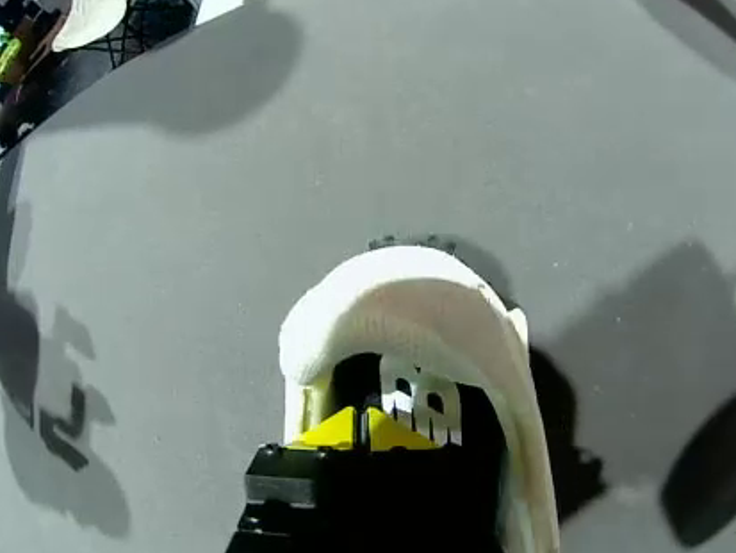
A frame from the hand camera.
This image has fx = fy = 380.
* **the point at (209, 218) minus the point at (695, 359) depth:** 7.8 centimetres
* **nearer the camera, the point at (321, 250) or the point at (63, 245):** the point at (321, 250)
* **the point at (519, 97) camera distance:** 19.1 centimetres
